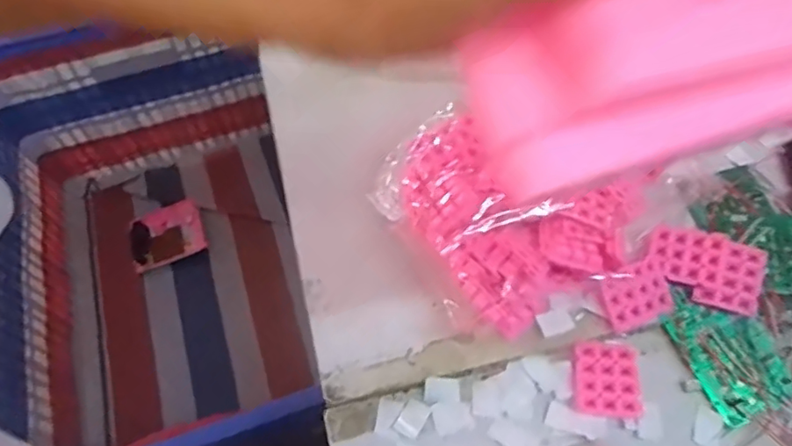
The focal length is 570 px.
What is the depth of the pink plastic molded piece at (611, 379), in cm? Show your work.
Endpoints: (607, 342), (607, 417)
True size ≈ 6.2 cm
Apparent size = 417 - 342 = 75 px
Depth = focal length × true size / apparent size = 570 × 6.2 / 75 = 47.1 cm
